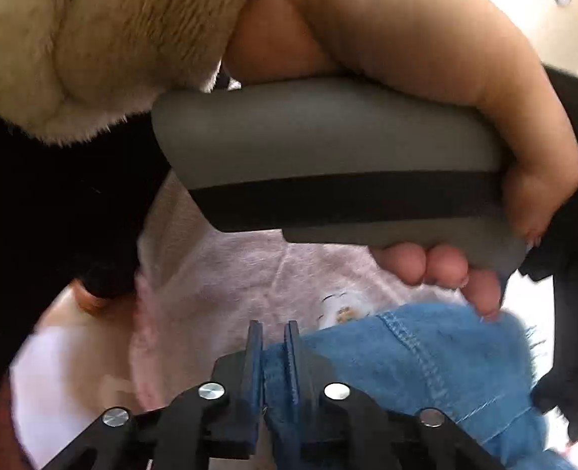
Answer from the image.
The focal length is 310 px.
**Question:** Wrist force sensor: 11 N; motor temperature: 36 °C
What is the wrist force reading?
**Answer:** 11 N

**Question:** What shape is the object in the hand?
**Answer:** It is long with rounded edges.

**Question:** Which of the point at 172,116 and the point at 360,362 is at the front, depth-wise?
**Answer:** The point at 172,116

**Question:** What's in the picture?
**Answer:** A hand grips a grey object with a black stripe above blue denim and pale pink fabric, with a dark gripper at the bottom edge.

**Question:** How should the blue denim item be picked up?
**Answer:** Pinch a fold of the fabric gently and lift it slowly so it doesn't snag.

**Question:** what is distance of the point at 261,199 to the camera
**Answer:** 0.078 m

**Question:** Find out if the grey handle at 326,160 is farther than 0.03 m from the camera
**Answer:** Yes

